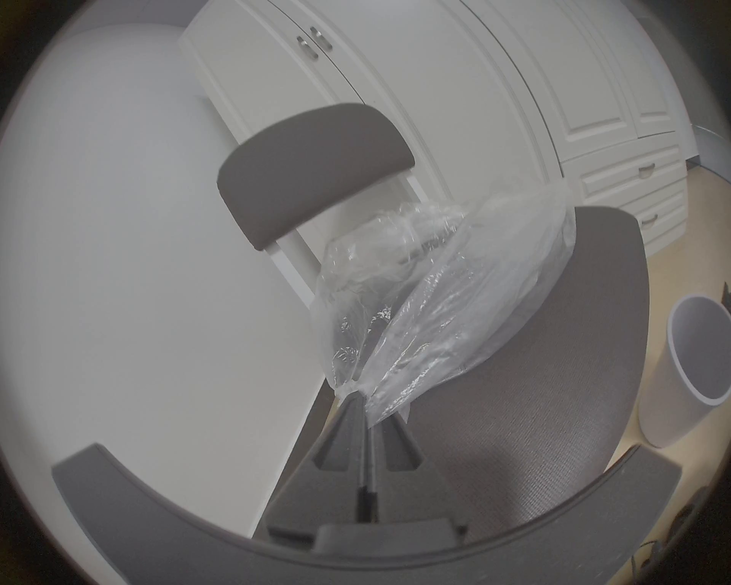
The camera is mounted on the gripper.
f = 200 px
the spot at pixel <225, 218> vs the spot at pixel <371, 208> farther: the spot at pixel <225, 218>
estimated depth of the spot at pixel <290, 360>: 690 millimeters
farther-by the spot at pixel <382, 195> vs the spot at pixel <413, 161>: 124 millimeters
